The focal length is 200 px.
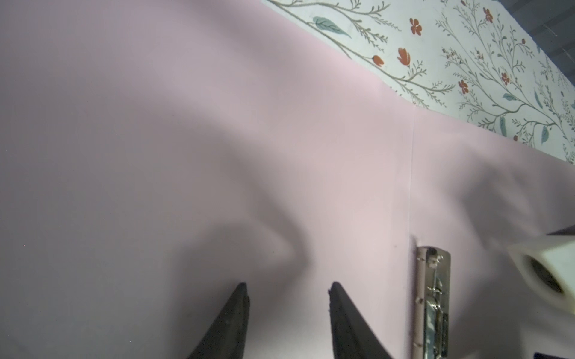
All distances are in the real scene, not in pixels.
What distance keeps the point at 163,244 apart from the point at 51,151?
5.5 centimetres

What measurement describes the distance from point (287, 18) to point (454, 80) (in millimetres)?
175

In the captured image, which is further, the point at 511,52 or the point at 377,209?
the point at 511,52

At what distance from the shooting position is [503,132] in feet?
0.708

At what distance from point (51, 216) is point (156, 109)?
0.056 m

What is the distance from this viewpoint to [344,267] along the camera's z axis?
12.0 cm

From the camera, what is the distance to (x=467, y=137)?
0.604ft

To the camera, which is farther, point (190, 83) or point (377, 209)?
point (377, 209)

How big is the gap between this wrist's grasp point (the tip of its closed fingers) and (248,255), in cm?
2.6

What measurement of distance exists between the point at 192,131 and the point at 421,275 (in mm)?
165

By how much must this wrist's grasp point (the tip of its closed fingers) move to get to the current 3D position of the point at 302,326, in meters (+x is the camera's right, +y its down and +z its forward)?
(0.008, 0.022, 0.013)

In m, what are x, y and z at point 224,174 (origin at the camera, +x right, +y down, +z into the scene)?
(-0.033, -0.002, 0.103)

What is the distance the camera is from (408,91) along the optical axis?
168 mm

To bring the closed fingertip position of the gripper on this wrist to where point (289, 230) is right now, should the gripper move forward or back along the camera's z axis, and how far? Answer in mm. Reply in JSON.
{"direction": "forward", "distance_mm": 17}

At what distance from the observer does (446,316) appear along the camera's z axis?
0.435 feet

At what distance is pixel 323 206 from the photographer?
0.394ft

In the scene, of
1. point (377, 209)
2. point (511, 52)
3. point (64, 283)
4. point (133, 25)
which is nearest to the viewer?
point (64, 283)

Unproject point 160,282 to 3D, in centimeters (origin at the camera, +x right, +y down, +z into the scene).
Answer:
(-5.5, 4.2, 8.8)

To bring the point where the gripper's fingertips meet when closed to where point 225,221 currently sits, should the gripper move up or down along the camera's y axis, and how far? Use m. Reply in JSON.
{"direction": "up", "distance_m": 0.031}

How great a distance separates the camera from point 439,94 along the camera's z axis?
0.602 feet

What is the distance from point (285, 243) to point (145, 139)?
0.083 meters

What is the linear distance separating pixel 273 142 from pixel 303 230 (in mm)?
50

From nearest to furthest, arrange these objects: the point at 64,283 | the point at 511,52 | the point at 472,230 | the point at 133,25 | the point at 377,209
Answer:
the point at 64,283, the point at 133,25, the point at 377,209, the point at 472,230, the point at 511,52

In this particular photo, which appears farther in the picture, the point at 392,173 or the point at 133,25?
the point at 392,173

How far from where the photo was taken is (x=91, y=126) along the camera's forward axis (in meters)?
0.086

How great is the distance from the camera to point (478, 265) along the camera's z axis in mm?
155

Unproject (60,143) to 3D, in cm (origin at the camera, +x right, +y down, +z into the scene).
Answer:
(-9.2, -1.4, 8.2)
